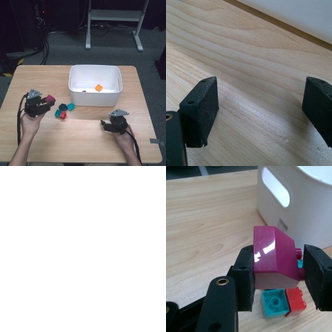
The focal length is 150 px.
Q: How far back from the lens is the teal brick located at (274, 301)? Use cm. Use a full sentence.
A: In camera coordinates, the teal brick located at (274, 301) has a depth of 20.4 cm.
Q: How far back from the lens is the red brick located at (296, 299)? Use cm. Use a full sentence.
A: In camera coordinates, the red brick located at (296, 299) has a depth of 19.2 cm.
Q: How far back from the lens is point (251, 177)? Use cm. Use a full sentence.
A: In camera coordinates, point (251, 177) has a depth of 42.1 cm.
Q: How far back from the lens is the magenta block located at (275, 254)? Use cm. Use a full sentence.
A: In camera coordinates, the magenta block located at (275, 254) has a depth of 8.9 cm.
